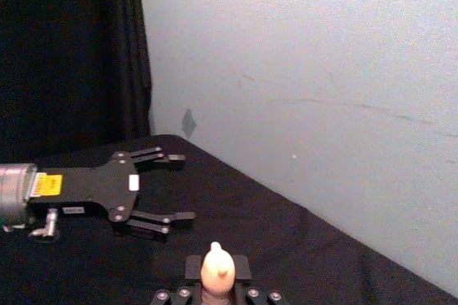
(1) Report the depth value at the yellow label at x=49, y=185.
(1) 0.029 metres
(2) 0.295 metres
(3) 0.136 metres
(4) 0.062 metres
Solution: 2
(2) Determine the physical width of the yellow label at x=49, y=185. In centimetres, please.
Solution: 2.4 centimetres
